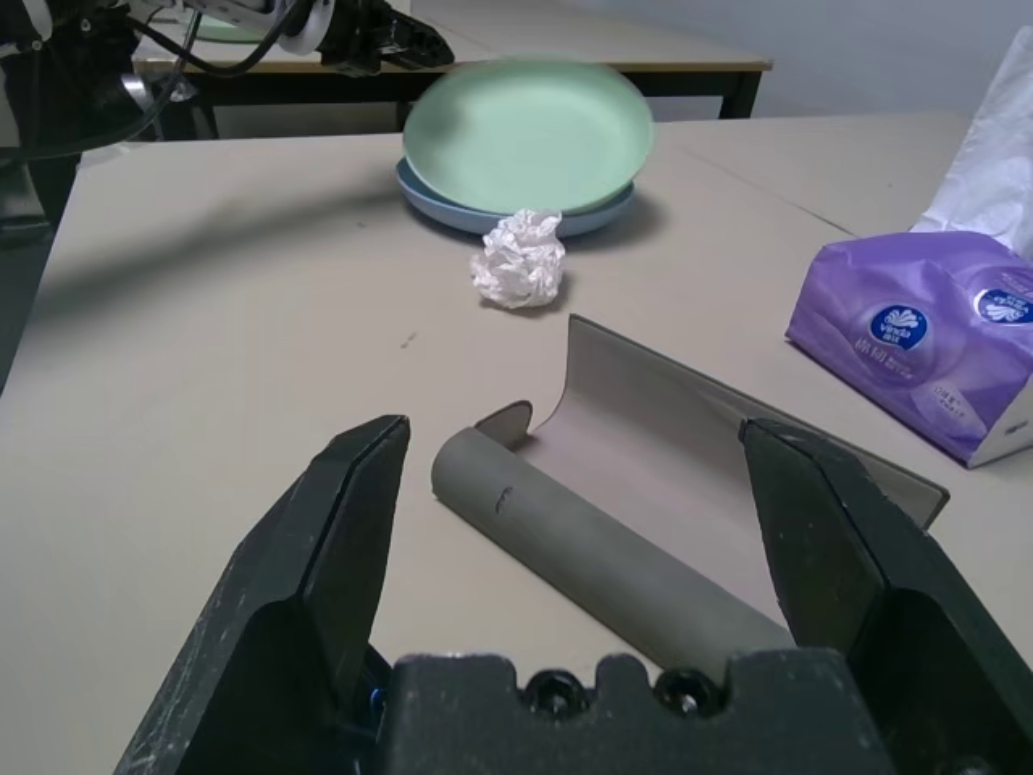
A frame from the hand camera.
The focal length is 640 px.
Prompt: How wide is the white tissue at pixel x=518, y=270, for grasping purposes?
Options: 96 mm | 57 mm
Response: 57 mm

